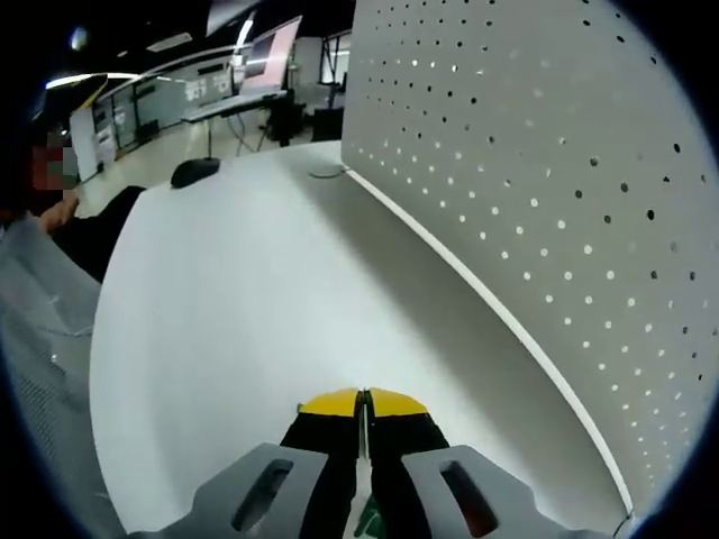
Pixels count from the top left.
The scene depth at the surface at 200,215 is 24.6 centimeters.
The depth of the surface at 389,136 is 23.4 centimeters.
Of the surface at 530,436 and the surface at 437,135, the camera is farther from the surface at 437,135.
Comparing the surface at 447,378 and the surface at 223,154, the more distant object is the surface at 223,154.
Seen from the camera, the surface at 330,281 lies at a depth of 19.6 centimeters.
The surface at 530,436 and the surface at 200,215 sit about 40.9 centimeters from each other.
